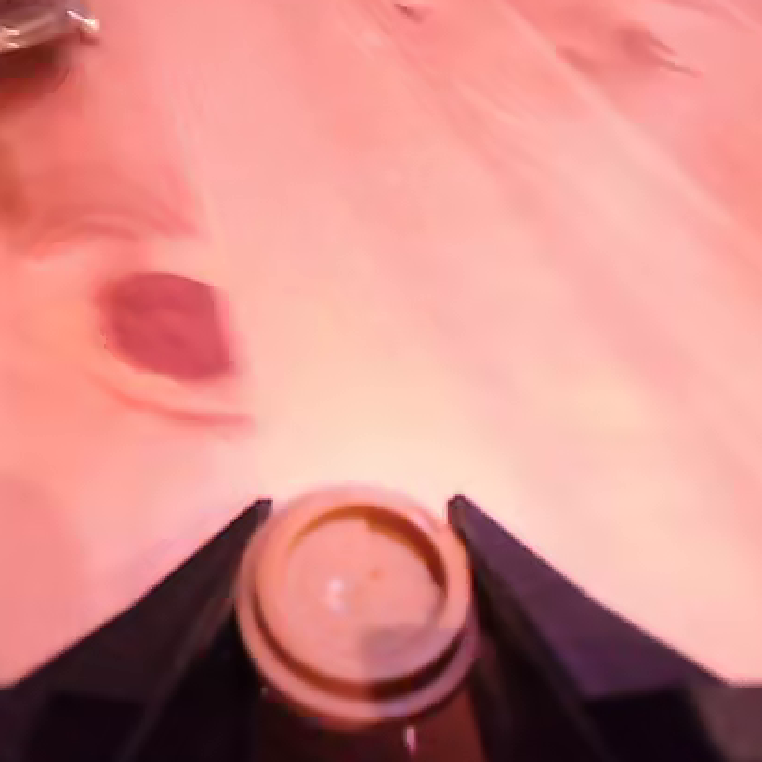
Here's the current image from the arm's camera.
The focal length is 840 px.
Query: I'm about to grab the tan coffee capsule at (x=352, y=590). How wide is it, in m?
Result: Around 0.027 m across.
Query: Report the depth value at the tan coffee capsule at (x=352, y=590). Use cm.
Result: 9.9 cm.
